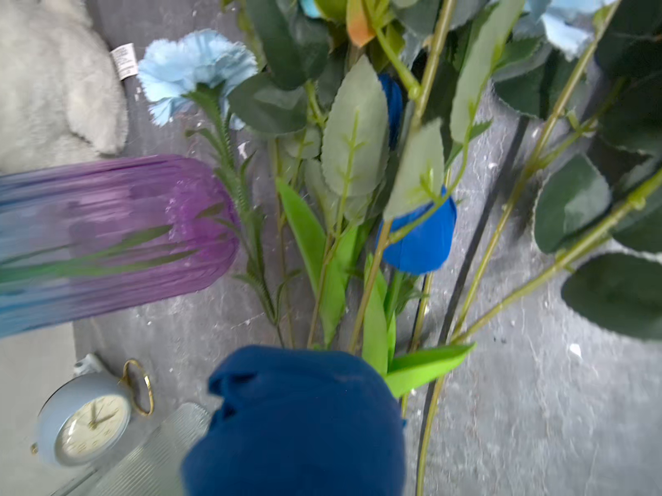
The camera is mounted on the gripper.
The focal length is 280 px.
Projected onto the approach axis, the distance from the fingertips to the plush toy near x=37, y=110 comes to 187 millimetres.
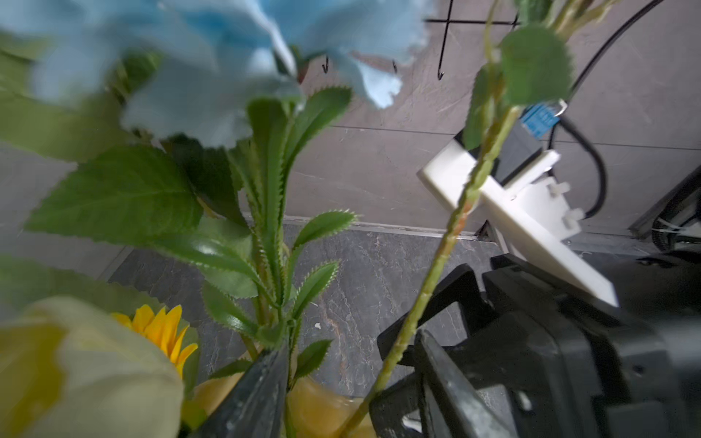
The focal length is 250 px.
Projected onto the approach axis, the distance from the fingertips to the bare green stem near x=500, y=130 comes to 22 millimetres.
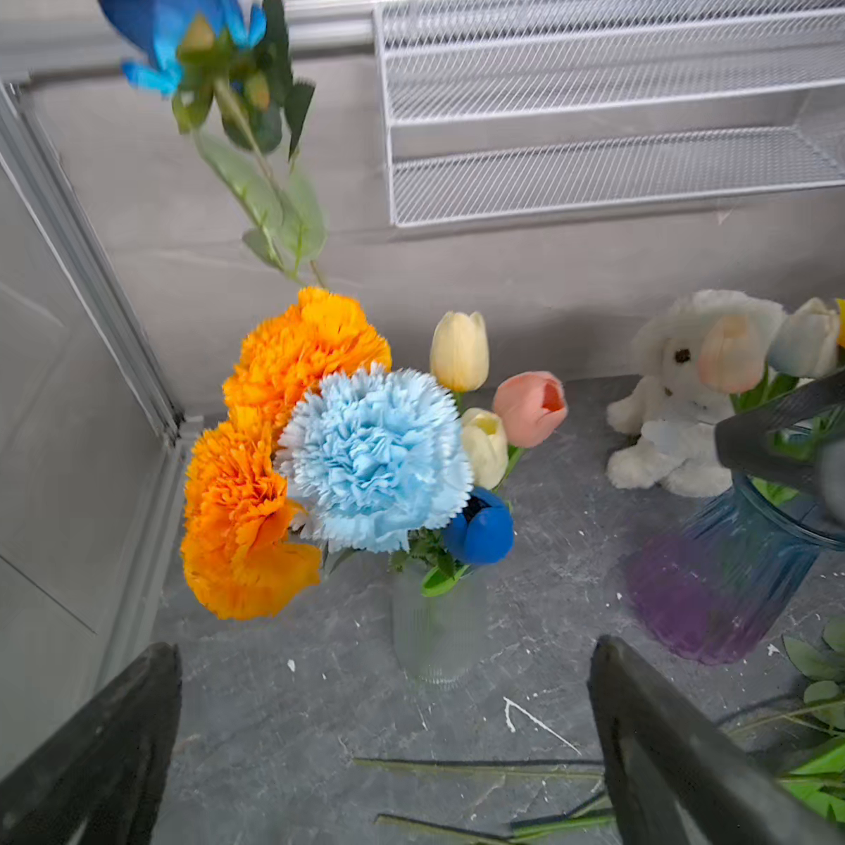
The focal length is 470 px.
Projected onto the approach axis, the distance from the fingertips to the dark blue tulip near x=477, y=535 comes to 103 millimetres.
